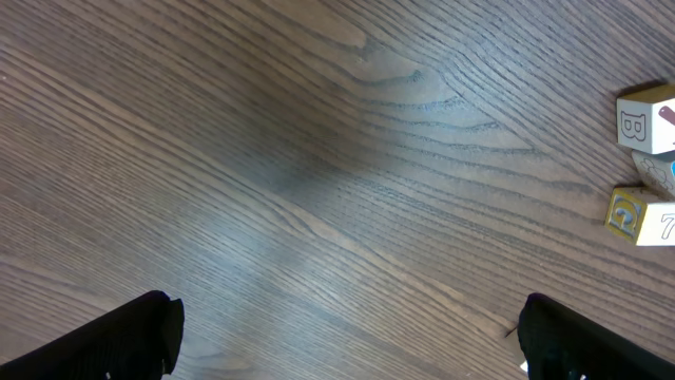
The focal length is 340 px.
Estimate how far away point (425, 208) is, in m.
0.248
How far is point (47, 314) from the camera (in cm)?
30.1
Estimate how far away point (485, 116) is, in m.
0.223
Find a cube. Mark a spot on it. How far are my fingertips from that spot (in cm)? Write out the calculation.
Where the fingertips would meet: pixel (335, 312), depth ≈ 9.5 cm
Cube: pixel (645, 109), depth ≈ 19.3 cm
Forward = object depth − fingertip depth = 19.3 − 9.5 = 9.8 cm
Right of the fingertips ≈ 17.6 cm
Down from the fingertips ≈ -8.0 cm
Total distance = √(forward² + right² + down²) = √(9.8² + 17.6² + (-8.0)²) = 21.7 cm
